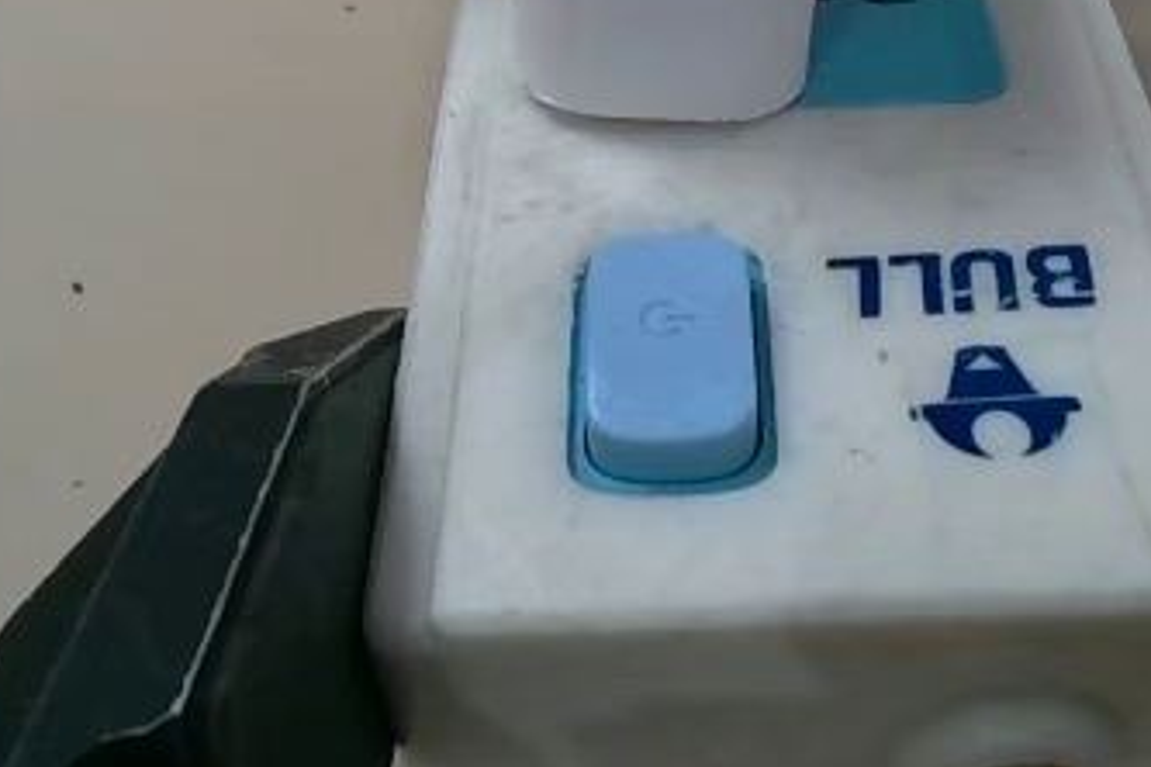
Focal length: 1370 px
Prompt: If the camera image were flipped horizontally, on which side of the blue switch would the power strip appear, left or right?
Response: left

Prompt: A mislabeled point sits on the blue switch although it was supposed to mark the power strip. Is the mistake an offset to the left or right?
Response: left

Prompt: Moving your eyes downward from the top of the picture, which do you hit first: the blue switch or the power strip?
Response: the blue switch

